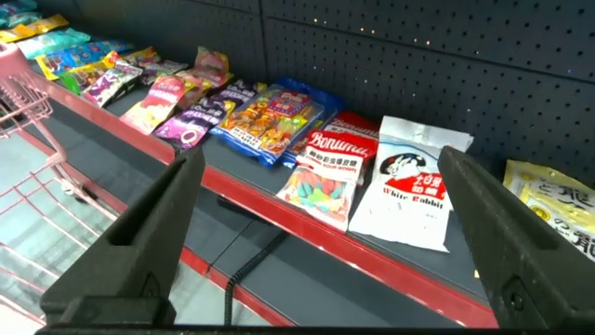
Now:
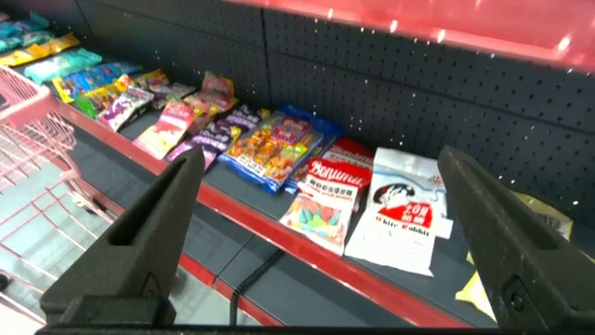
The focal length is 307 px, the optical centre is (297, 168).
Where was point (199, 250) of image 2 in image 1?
[193, 238]
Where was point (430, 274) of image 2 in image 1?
[445, 249]
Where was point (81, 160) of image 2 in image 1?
[71, 148]
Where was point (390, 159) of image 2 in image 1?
[398, 128]
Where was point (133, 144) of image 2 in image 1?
[120, 120]
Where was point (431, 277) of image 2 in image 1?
[446, 253]
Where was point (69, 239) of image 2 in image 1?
[57, 228]
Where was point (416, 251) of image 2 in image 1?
[428, 225]
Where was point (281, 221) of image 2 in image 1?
[278, 195]
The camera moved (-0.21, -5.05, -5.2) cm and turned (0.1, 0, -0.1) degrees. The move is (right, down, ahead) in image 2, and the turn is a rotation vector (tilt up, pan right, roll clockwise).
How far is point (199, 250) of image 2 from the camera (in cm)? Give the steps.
Match in image 1: (193, 238)
Lens distortion: small
Corrected for the turn = (193, 238) rotated by (-0.1, 0, 0.1) degrees = (193, 238)
Shift in y = 238 - 250 = -12 px
Pixels from centre = 238 - 168 = 70 px
Depth = (focal length * move down - pixels from centre * move ahead) / shift = (307 * (-5.05) - 70 * (-5.2)) / (-12) = (-1550.35 - (-364)) / (-12) = -1186.35 / (-12) = 98.9 cm
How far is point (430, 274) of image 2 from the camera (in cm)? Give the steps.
Match in image 1: (445, 249)
Lens distortion: small
Corrected for the turn = (445, 249) rotated by (-0.1, 0, 0.1) degrees = (445, 250)
Shift in y = 250 - 274 = -24 px
Pixels from centre = 250 - 168 = 82 px
Depth = (focal length * move down - pixels from centre * move ahead) / shift = (307 * (-5.05) - 82 * (-5.2)) / (-24) = (-1550.35 - (-426.4)) / (-24) = -1123.95 / (-24) = 46.8 cm
